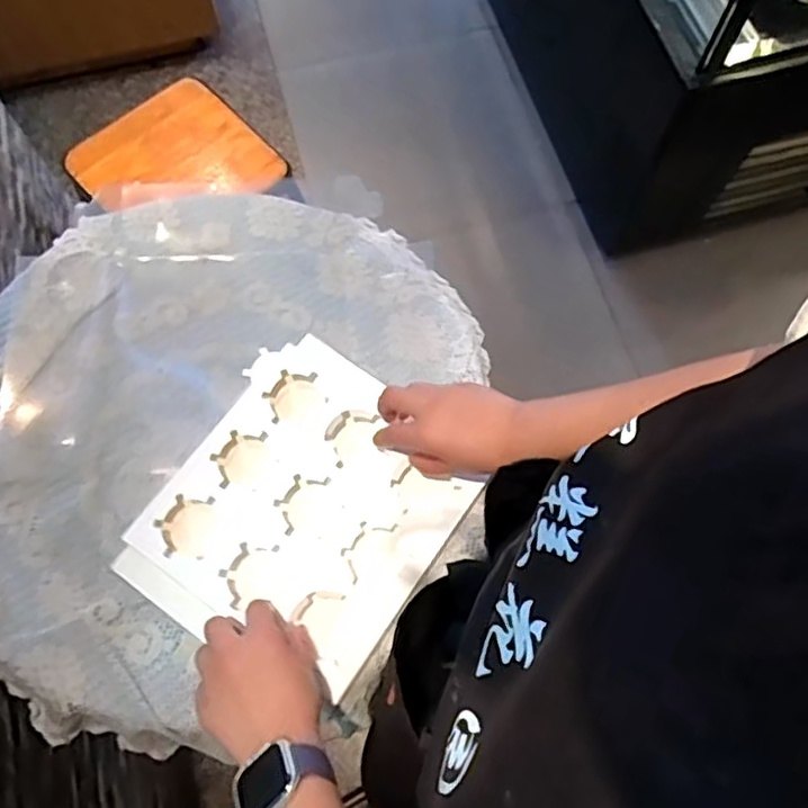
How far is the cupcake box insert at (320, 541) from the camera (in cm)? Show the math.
Endpoints: (381, 383), (191, 635)
Physical span ≈ 29.6 cm
Span in pixels = sqrt((381 - 191)^2 + (635 - 383)^2) = 316 px
Focal length ≈ 690 px
Distance from the camera = focal length * physical span / span in pixels = 690 * 29.6 / 316 = 64.6 cm
